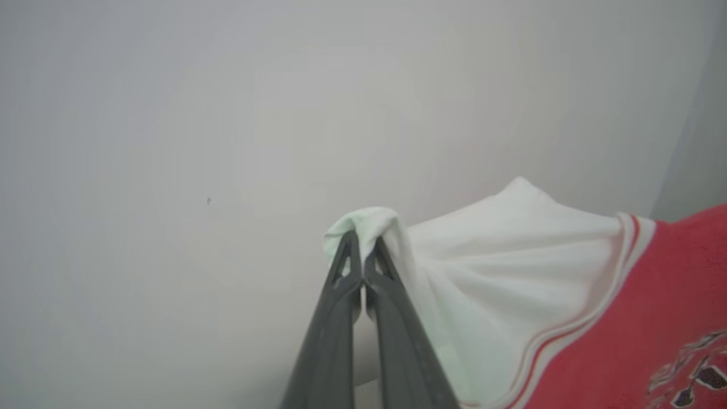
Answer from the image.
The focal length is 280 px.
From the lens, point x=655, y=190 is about 495 mm away.
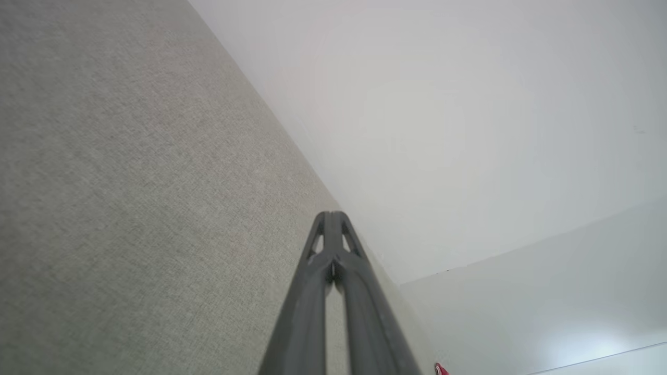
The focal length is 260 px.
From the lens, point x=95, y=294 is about 125 mm away.
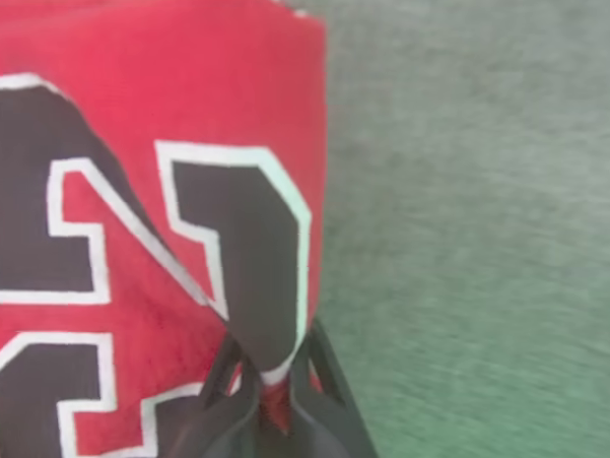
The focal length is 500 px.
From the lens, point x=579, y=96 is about 112 mm away.
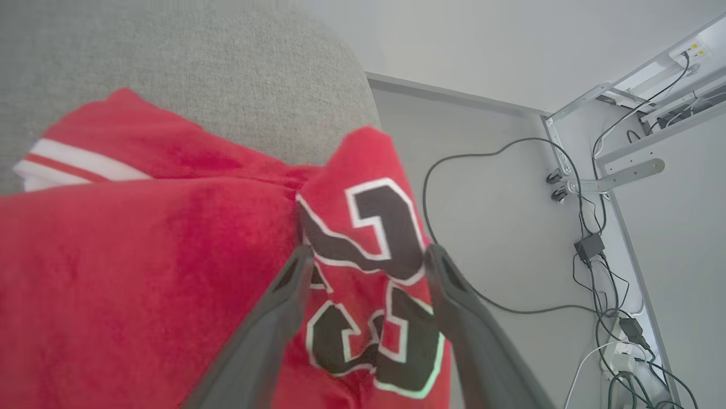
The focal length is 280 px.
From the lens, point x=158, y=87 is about 192 mm away.
